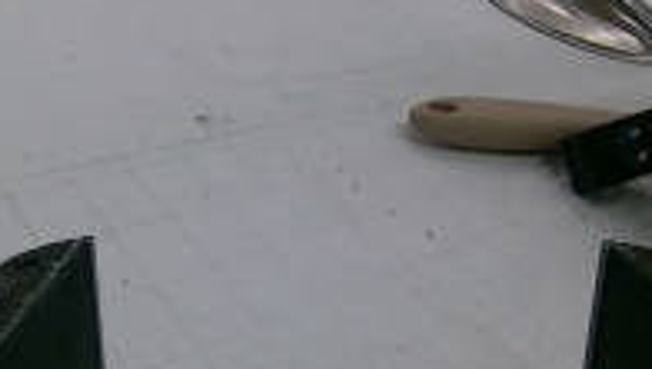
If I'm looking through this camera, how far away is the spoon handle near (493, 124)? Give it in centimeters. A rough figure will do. 30
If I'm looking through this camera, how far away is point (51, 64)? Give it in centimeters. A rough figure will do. 27
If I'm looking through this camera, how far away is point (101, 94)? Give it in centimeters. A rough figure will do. 26
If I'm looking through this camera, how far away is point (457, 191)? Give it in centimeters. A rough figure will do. 28
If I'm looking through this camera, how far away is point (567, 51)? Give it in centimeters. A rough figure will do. 46
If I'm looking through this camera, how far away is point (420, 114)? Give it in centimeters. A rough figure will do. 30
